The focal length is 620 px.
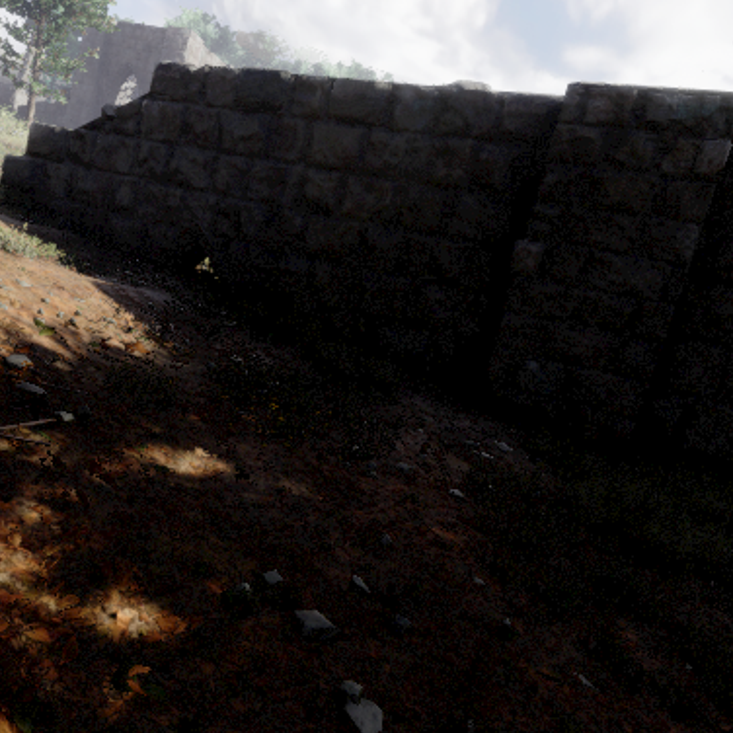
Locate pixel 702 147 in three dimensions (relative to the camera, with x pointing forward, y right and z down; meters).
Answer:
(5.35, 2.60, -1.73)

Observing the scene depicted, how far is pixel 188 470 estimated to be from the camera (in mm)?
2797

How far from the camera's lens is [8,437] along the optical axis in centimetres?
216

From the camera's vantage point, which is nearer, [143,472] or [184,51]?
[143,472]

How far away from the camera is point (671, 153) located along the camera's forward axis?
545 centimetres

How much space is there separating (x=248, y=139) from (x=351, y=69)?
65.3 m

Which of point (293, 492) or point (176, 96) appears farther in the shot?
point (176, 96)

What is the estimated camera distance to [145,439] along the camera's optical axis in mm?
2896

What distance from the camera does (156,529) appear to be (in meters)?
2.19

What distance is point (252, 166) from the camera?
22.8ft

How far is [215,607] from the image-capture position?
6.36 feet

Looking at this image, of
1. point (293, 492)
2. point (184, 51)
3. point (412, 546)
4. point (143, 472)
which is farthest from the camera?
point (184, 51)

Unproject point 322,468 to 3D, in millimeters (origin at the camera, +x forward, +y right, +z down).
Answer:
(3383, -258, 559)

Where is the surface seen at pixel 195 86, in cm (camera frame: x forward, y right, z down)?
(712, -203, -327)

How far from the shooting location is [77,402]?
2.85m

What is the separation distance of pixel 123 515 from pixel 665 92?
5.38m

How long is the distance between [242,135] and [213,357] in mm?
3407

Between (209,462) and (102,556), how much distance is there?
1.03 m

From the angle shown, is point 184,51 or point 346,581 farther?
point 184,51

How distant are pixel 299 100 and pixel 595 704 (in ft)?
20.5

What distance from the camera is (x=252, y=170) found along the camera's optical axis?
6963 mm

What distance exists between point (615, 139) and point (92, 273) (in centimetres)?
489

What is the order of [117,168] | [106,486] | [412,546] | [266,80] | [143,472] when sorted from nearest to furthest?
[106,486] → [143,472] → [412,546] → [266,80] → [117,168]
